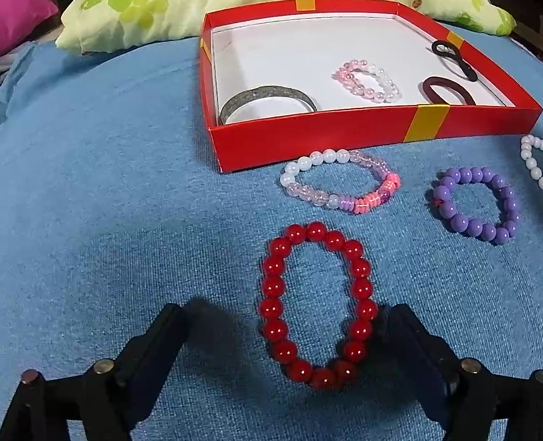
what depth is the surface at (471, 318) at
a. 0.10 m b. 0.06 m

a

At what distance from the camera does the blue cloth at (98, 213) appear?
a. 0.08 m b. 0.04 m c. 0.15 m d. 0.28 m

c

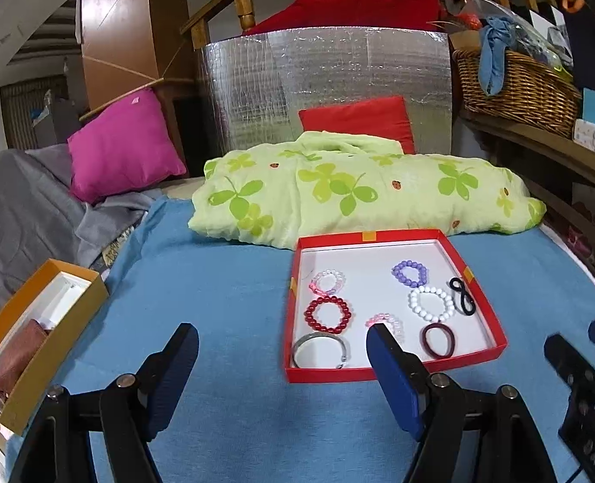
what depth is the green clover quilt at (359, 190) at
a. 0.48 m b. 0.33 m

a

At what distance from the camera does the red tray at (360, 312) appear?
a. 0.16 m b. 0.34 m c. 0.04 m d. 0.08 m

b

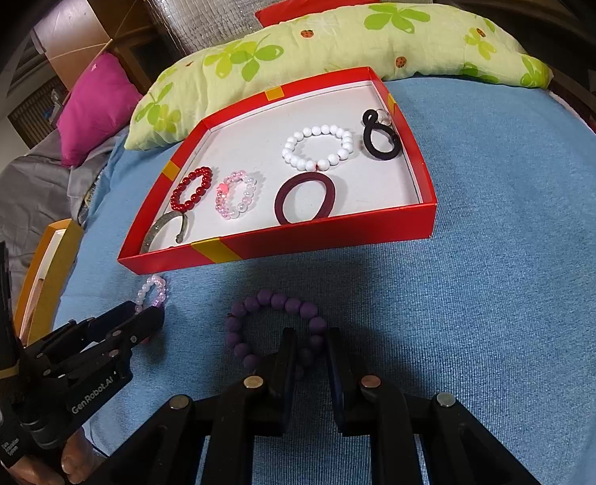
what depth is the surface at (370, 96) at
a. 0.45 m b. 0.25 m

b

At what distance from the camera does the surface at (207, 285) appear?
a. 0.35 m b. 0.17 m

b

